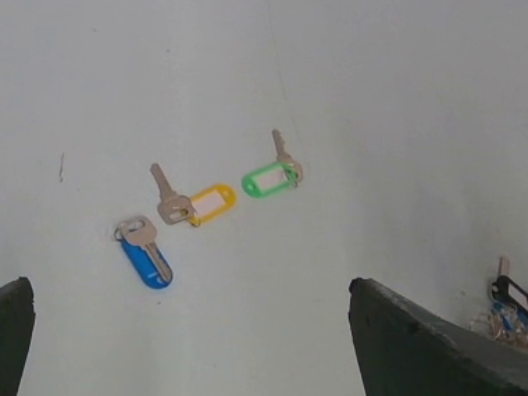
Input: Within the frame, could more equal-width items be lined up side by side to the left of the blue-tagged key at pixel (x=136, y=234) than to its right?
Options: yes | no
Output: no
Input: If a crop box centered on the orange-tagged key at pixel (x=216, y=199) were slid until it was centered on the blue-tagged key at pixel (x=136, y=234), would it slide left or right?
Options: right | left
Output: left
